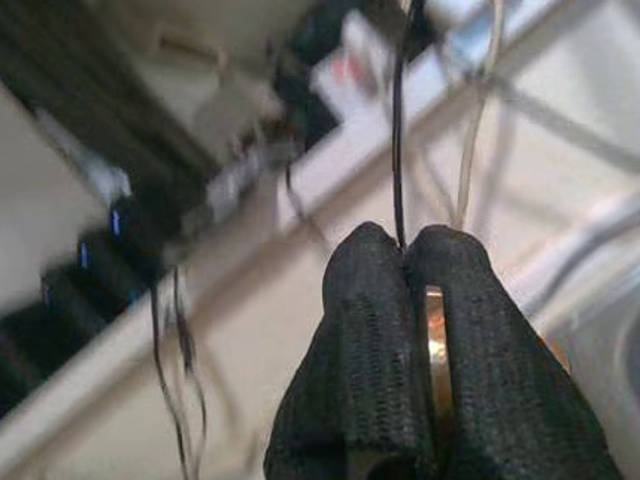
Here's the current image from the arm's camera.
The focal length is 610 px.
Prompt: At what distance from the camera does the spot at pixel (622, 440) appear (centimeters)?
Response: 32.1cm.

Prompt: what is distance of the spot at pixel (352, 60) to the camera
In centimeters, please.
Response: Close to 55.3cm.

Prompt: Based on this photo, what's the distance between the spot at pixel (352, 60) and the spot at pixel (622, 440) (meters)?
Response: Looks like 0.388m.

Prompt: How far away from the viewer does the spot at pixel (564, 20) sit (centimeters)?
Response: Approximately 50.3cm.

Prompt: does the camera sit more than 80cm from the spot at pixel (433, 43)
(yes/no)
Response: no

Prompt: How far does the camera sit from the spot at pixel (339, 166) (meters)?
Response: 0.532m or so.

